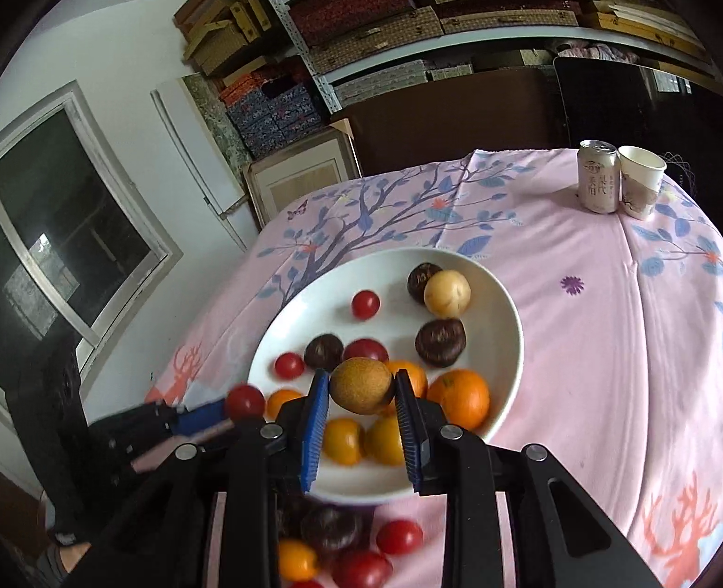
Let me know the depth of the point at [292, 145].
Roughly 120.2 cm
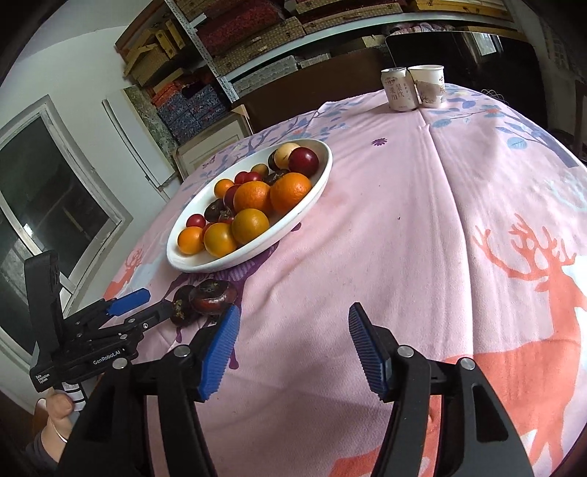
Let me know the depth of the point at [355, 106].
Roughly 46.2 cm
